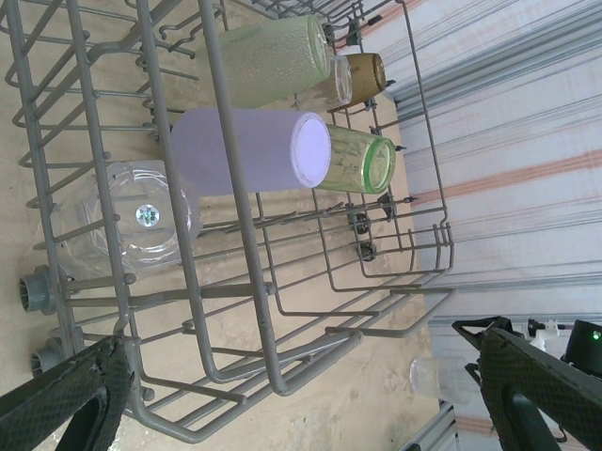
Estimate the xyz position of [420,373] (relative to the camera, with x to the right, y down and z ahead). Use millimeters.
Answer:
(240, 292, 706)

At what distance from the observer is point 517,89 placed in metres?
0.78

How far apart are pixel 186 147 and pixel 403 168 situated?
2.074ft

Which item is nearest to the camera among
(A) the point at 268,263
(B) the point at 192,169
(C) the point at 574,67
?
(B) the point at 192,169

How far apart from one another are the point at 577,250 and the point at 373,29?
57.9 centimetres

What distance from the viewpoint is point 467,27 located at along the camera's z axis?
70.0 centimetres

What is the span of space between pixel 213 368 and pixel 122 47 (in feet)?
0.49

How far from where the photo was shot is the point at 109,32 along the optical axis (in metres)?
0.34

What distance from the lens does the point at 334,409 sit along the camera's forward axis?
512mm

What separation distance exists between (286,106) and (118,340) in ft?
1.54

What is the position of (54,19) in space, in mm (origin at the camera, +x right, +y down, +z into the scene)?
(-208, -175, 311)

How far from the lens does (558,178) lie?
73.2cm

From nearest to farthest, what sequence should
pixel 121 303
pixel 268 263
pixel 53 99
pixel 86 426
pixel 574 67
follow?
pixel 86 426 → pixel 121 303 → pixel 53 99 → pixel 268 263 → pixel 574 67

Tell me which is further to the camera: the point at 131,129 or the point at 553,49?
the point at 553,49

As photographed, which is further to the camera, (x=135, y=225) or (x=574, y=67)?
(x=574, y=67)

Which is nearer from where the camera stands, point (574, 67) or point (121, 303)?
point (121, 303)

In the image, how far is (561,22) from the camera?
0.70m

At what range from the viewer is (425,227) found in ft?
2.95

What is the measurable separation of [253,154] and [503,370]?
0.24 metres

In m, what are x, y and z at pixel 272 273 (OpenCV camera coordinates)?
(-0.030, 0.061, 0.441)

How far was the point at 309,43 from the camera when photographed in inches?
12.70

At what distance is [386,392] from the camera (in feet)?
2.06

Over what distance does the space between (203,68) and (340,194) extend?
1.081 ft
